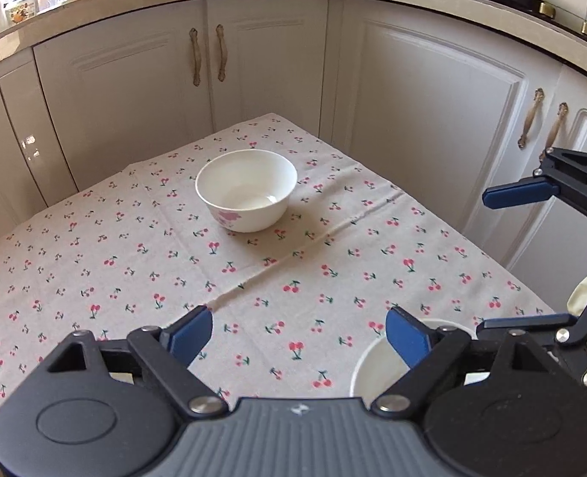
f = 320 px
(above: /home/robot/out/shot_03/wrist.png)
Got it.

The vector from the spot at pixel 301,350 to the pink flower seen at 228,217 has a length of 15.0 centimeters.
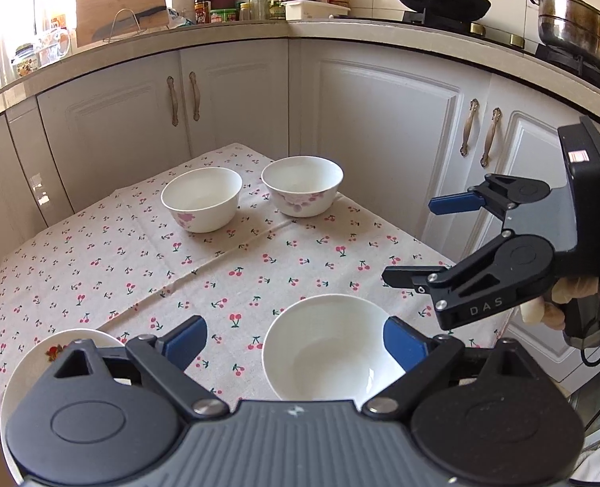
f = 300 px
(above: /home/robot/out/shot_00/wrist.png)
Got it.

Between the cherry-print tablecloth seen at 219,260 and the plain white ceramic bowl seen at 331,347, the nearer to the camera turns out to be the plain white ceramic bowl.
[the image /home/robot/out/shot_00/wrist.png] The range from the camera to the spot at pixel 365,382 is 23.5 centimeters.
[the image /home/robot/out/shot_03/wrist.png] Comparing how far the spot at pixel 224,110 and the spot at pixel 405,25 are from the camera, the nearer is the spot at pixel 405,25.
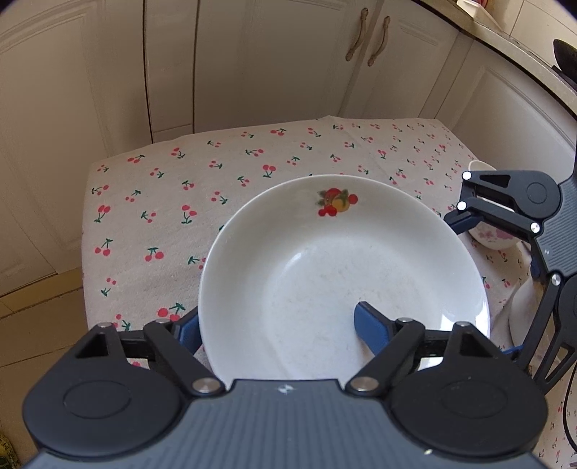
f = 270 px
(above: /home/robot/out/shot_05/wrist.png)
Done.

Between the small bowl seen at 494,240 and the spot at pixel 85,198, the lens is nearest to the spot at pixel 85,198.
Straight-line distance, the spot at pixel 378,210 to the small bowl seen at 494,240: 15.3 centimeters.
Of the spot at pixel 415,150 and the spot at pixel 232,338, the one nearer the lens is the spot at pixel 232,338.
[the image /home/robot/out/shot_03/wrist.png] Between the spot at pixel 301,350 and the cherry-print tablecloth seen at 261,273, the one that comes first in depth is the spot at pixel 301,350.
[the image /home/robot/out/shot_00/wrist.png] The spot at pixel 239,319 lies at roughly 28.8 centimeters from the camera.
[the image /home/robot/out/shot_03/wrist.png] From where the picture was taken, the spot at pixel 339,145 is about 100.6 centimeters away.
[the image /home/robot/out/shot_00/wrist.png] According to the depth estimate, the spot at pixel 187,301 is 30.0 centimeters from the camera.
